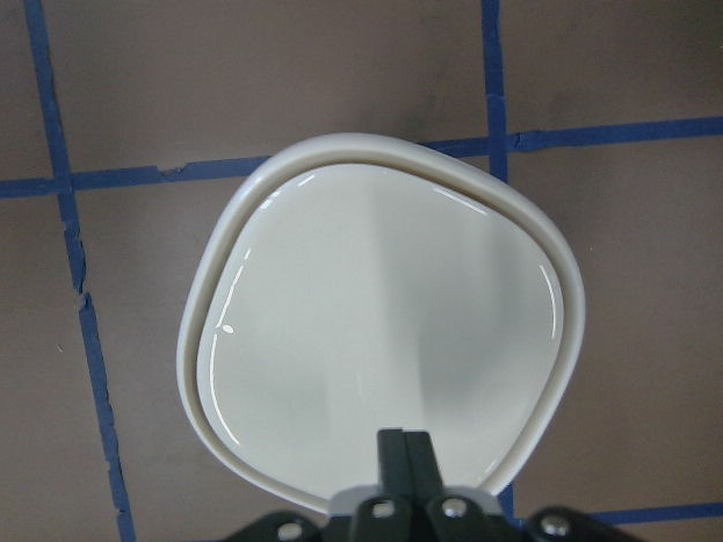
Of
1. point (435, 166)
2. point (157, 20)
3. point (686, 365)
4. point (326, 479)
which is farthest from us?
point (686, 365)

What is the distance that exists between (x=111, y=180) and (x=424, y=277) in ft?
0.703

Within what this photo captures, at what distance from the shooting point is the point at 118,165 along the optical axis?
30.0 cm

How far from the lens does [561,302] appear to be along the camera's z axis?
6.76 inches

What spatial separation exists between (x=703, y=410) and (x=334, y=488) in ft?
0.857

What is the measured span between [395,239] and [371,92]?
0.496ft

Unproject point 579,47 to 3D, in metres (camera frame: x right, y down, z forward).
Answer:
(0.116, -0.120, 0.283)

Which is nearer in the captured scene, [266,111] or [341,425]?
[341,425]

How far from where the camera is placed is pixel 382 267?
0.169 m

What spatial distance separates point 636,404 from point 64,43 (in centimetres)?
38.6

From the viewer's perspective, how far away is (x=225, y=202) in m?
0.304

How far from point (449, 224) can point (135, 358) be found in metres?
0.238

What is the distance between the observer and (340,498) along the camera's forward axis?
0.394 feet

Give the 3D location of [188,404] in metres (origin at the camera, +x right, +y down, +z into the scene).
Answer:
(-0.059, 0.045, 0.183)

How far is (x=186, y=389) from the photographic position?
18.1 centimetres

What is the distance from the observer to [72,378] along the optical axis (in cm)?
32.8

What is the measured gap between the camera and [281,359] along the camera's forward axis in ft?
0.574

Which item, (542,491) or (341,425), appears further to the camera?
(542,491)

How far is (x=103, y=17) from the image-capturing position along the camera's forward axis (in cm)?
28.3

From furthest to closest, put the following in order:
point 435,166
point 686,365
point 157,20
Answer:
point 686,365
point 157,20
point 435,166

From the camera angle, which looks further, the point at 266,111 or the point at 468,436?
the point at 266,111

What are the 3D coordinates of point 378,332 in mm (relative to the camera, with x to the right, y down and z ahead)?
(6, 20, 173)

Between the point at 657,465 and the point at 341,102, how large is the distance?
0.962 ft
